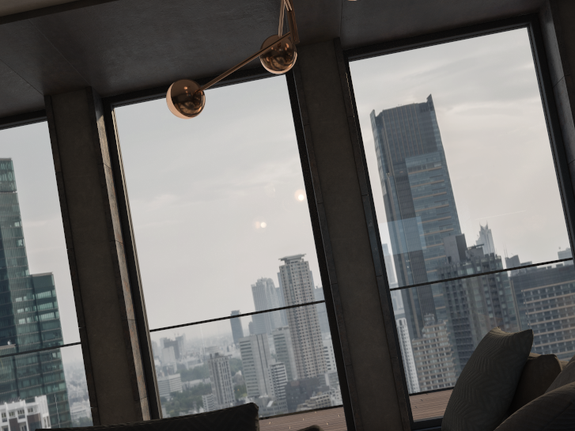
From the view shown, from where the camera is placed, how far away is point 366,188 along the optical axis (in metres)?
5.19

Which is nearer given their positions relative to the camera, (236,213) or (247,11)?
(247,11)

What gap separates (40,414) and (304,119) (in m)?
3.07

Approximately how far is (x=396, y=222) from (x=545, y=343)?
143 centimetres

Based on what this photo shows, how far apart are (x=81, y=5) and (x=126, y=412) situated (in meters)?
2.81

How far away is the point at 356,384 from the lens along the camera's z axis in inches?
197

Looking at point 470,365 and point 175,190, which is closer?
point 470,365

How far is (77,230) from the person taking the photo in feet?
17.3

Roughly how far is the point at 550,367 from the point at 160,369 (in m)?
3.60

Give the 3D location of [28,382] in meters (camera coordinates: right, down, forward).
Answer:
(-2.05, 1.32, 5.37)

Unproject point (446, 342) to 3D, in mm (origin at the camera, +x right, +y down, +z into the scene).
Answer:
(1207, 960, 5271)

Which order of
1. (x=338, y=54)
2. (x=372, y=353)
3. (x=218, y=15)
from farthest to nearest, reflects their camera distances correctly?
(x=338, y=54) > (x=372, y=353) > (x=218, y=15)

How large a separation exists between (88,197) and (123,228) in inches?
14.5

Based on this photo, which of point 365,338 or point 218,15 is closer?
point 218,15

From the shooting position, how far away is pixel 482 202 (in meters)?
5.43

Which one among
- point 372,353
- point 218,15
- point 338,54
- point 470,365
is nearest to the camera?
point 470,365

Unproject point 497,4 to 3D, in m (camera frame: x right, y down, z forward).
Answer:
(1.52, -1.52, 5.33)

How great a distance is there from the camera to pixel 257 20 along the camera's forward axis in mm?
4855

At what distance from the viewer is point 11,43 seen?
452 cm

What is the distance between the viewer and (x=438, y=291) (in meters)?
5.33

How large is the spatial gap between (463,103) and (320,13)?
1.38 meters

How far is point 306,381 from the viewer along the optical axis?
5272 mm

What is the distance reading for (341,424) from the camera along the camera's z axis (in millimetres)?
5208
